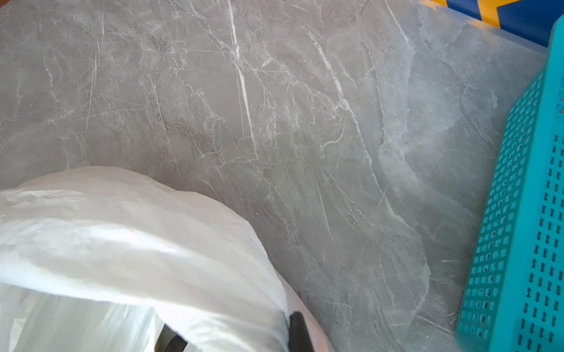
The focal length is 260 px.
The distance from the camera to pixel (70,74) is 393 mm.
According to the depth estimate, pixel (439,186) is 303 mm from the camera.
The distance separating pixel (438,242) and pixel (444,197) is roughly 52 mm.
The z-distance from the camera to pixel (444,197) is 299 mm.
